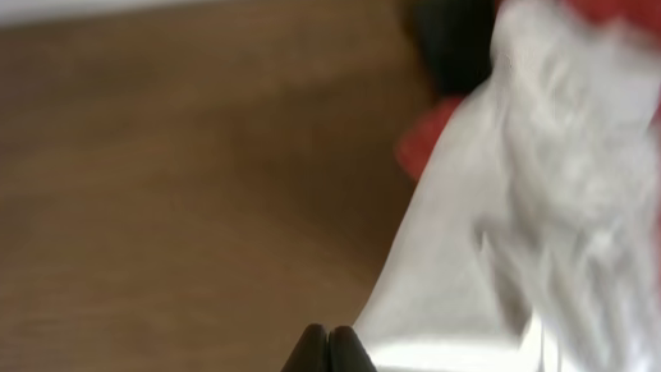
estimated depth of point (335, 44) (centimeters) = 34.7
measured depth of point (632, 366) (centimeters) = 27.0
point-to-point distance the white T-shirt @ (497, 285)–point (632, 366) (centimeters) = 9.9
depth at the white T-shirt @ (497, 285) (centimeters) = 28.4
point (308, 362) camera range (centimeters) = 7.2
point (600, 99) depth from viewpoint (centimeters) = 29.3
